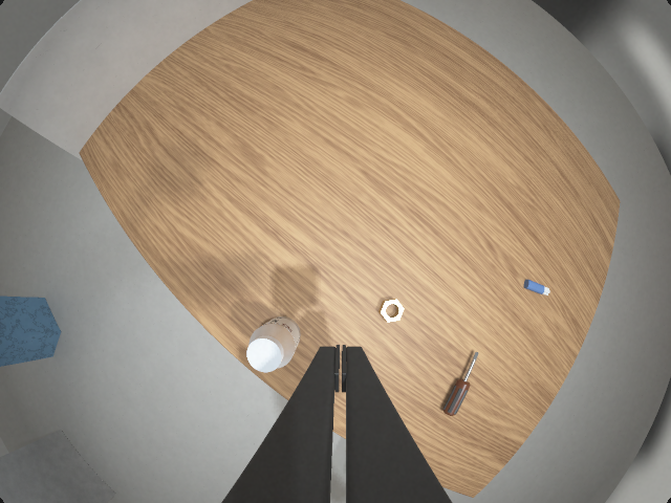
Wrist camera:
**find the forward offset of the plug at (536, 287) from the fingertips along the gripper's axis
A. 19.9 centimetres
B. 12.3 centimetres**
A. 19.9 centimetres

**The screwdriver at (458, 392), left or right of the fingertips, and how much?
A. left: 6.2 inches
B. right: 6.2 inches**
B. right: 6.2 inches

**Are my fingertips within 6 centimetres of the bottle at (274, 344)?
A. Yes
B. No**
B. No

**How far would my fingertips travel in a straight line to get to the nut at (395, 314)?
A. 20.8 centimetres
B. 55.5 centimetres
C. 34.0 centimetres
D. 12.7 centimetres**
A. 20.8 centimetres

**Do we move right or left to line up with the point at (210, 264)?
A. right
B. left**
B. left

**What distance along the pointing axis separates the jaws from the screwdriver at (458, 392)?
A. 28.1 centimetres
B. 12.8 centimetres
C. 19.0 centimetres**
B. 12.8 centimetres

